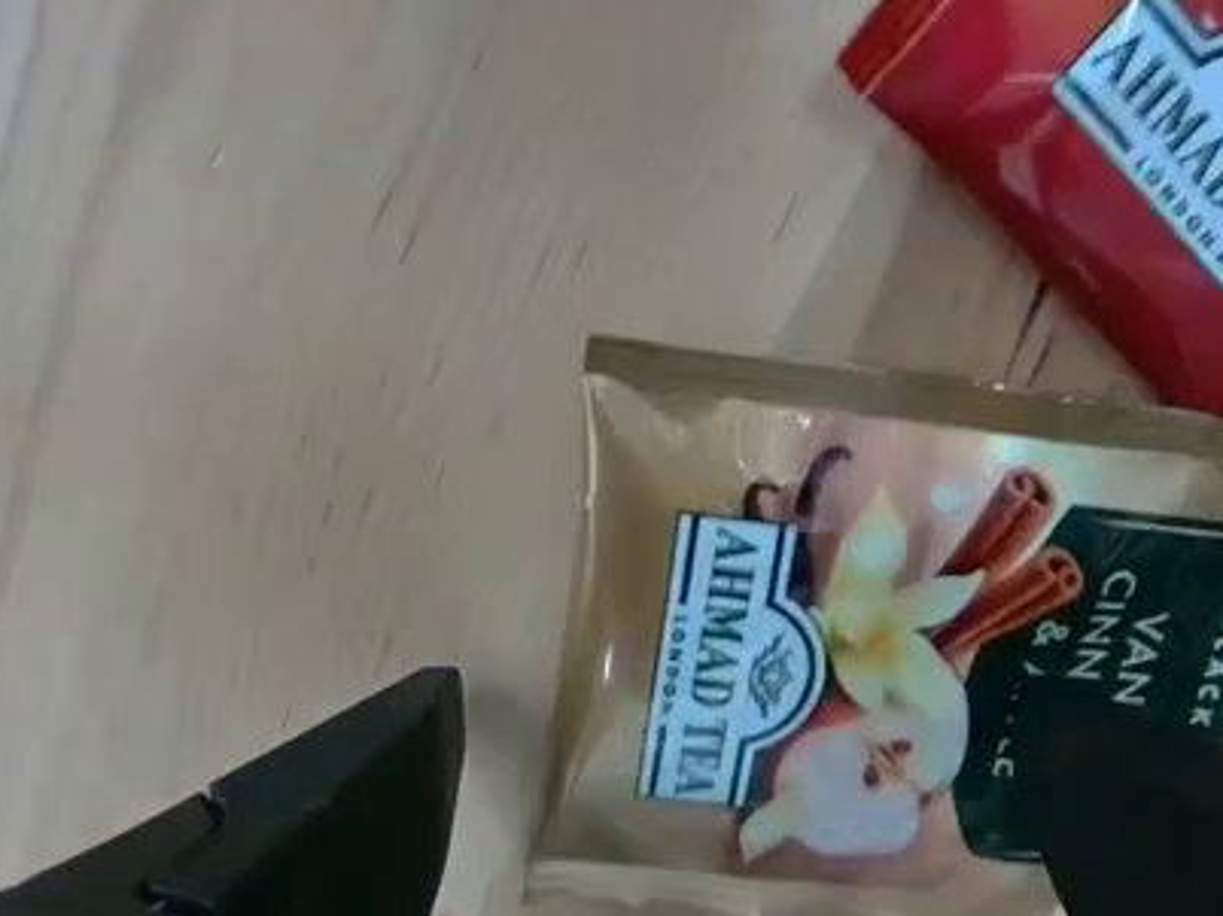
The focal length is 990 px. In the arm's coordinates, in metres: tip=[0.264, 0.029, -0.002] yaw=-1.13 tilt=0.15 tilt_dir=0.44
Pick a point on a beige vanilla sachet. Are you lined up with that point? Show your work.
Beige vanilla sachet: at (908, 649)
Spot straight below the gripper: (760, 724)
Offset right in the image: about 0.015 m
Offset up in the image: about 0.010 m
Image right, in the arm's axes = (cos(yaw), sin(yaw)) = (cos(-1.13), sin(-1.13)) = (0.427, -0.904)
Image up, in the arm's axes = (-sin(yaw), cos(yaw)) = (0.904, 0.427)
Move = offset right * image right + offset up * image up = 0.015 * (0.427, -0.904) + 0.010 * (0.904, 0.427) = (0.015, -0.009) m
New position = tip + move = (0.264, 0.029) + (0.015, -0.009) = (0.279, 0.020) m
Length of the move = sqrt(0.015^2 + (-0.009)^2) = 0.017 m
Lined up (within 0.02 m)? 0.017 < 0.02, so yes
